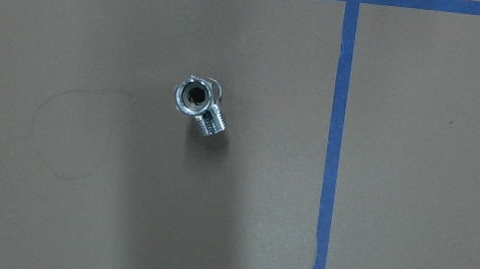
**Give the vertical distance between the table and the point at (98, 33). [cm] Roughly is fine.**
0

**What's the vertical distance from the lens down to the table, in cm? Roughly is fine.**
34

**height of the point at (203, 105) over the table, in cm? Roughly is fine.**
6

